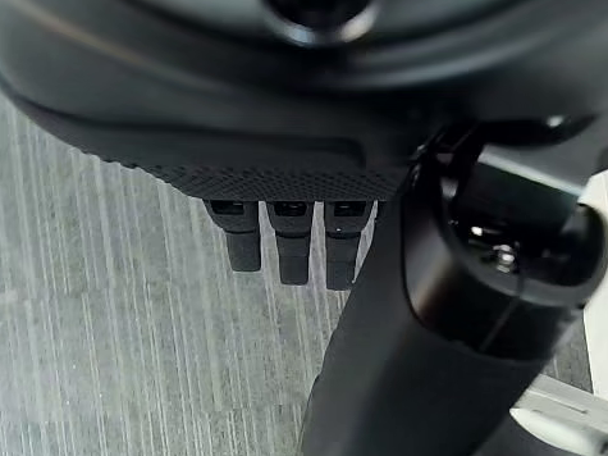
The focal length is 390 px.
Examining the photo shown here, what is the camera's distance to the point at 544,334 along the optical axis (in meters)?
0.061

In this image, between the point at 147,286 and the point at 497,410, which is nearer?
the point at 497,410

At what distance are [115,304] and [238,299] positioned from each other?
0.209m

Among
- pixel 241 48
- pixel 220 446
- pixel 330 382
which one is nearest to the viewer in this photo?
pixel 241 48

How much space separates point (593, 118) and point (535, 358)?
40mm

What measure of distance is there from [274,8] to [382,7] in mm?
13

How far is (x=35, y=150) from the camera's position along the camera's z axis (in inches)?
28.39

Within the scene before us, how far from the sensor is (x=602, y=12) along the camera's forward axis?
47mm

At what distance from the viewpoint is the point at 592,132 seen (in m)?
0.061

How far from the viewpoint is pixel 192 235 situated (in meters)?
0.650

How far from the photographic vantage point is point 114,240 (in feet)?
2.198

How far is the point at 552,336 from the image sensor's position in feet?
0.199

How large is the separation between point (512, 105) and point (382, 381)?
5.3 centimetres

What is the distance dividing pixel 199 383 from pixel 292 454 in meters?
0.185

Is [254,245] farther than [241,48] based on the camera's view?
Yes

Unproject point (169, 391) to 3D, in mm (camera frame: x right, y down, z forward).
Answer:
(-217, 265, 617)

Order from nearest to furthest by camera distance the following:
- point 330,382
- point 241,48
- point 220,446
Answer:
point 241,48
point 330,382
point 220,446

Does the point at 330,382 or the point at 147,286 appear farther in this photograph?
the point at 147,286

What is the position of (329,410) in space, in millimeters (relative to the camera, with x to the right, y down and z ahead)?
(6, 45, 91)

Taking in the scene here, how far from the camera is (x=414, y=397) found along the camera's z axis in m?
0.073

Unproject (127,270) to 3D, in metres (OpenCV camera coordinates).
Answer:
(-0.292, 0.073, 0.658)

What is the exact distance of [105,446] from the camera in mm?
617

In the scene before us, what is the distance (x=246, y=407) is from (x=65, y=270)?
1.252 feet
